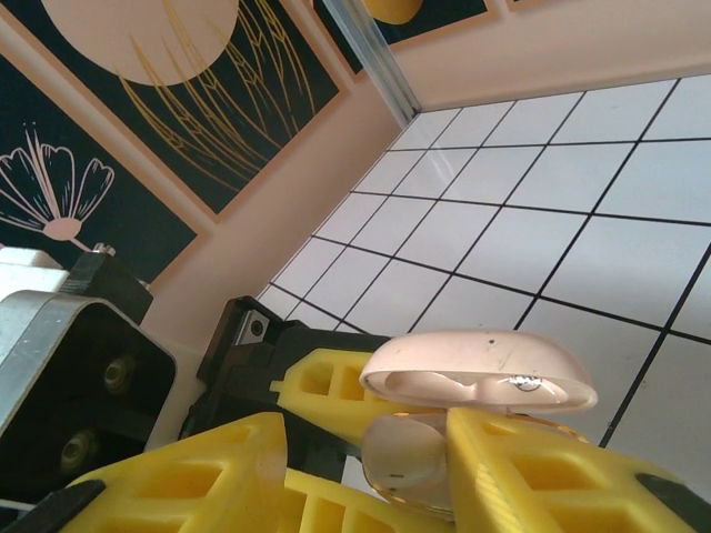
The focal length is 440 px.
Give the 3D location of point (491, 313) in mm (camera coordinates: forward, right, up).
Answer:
(397, 124, -39)

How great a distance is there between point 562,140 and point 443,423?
1.618 ft

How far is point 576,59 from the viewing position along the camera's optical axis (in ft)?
1.855

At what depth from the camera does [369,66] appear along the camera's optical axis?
0.782 m

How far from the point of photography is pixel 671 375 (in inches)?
11.05

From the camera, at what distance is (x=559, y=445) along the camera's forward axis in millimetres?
70

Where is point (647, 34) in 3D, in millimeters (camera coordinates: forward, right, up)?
(488, 328, 265)

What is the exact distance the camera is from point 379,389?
4.44 inches

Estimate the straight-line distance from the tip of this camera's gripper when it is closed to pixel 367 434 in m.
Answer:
0.014

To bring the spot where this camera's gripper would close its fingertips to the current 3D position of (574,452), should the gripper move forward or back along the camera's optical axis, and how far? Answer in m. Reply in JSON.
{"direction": "back", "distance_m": 0.025}

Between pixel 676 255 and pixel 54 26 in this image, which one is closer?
pixel 676 255

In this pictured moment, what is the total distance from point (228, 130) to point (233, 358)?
0.605 m

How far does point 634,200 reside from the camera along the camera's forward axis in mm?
387

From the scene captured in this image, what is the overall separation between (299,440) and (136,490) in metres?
0.077

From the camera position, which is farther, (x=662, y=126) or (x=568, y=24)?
(x=568, y=24)

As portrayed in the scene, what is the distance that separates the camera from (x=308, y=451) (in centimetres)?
13.8

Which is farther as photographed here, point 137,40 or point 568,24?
point 137,40

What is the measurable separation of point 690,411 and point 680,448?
0.95 inches

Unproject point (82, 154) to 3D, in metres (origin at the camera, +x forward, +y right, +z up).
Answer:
(0.578, -0.362, 0.155)

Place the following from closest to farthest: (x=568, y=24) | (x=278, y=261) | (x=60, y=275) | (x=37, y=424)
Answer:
(x=37, y=424) → (x=60, y=275) → (x=568, y=24) → (x=278, y=261)

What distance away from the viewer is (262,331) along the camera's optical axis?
0.549 feet

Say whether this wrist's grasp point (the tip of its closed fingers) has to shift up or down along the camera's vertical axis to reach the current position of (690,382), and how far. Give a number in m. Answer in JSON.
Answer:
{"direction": "down", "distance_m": 0.035}

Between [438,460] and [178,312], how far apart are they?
658 mm

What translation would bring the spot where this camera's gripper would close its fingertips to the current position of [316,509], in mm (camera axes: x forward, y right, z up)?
(17, -12, -26)

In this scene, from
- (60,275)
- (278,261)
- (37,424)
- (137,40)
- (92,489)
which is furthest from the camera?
(278,261)

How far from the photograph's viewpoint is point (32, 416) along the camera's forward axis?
84 millimetres

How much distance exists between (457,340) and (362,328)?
0.390 m
